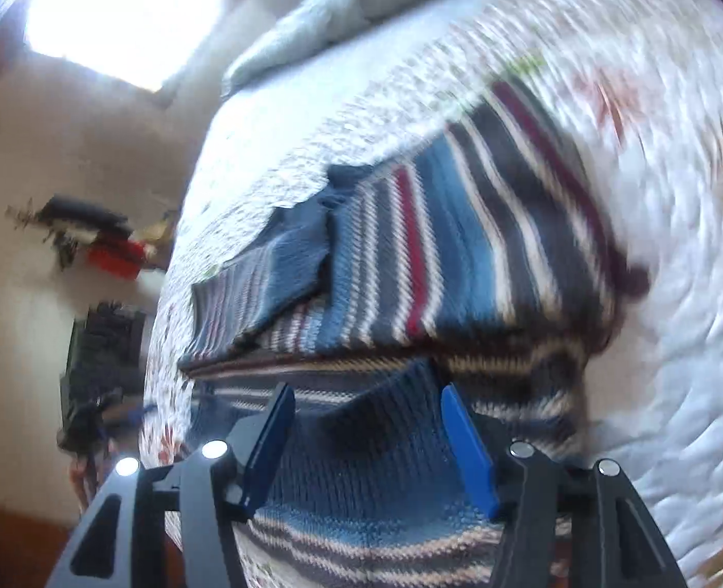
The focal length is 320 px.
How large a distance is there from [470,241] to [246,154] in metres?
0.75

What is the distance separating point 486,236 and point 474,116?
0.304ft

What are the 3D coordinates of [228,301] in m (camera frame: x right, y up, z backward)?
(-0.183, -0.009, -0.409)

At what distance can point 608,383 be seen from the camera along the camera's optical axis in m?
0.11

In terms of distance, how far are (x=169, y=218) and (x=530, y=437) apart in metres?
2.92

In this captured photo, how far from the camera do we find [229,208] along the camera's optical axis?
0.66 m

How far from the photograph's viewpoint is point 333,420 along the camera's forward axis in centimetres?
19.3

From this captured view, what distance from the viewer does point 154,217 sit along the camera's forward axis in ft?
7.68

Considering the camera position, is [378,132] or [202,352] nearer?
[378,132]

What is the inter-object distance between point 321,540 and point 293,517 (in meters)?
0.04

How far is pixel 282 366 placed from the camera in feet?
0.93

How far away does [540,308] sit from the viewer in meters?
0.12

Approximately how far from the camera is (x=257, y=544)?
0.25 meters

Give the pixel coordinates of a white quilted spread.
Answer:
(675,231)

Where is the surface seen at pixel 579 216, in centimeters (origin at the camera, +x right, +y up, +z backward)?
(9.8, 3.7, -11.6)

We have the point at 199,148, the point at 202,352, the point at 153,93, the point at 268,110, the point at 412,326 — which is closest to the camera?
the point at 412,326

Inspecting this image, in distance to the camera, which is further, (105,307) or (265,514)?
(105,307)

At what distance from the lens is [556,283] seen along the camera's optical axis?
0.372ft
